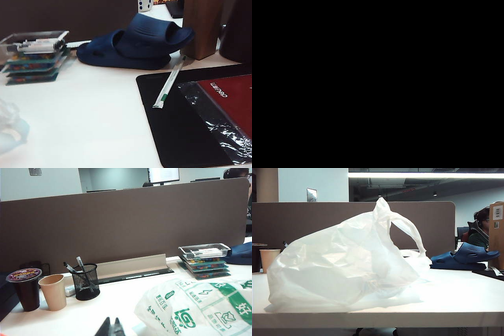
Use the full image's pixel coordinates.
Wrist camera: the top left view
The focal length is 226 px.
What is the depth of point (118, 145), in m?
0.357
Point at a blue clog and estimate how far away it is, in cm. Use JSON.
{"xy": [138, 44], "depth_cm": 54.0}
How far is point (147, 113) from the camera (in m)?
0.415
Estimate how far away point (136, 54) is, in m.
0.555
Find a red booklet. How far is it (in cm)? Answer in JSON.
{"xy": [241, 99], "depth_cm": 41.2}
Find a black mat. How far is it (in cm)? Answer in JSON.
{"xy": [181, 132], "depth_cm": 36.4}
